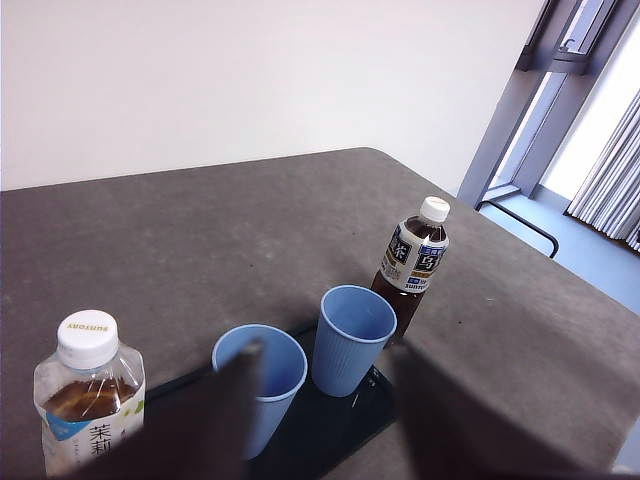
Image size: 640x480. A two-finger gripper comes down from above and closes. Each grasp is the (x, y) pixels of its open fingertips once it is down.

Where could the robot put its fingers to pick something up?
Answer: [[310, 320], [386, 355]]

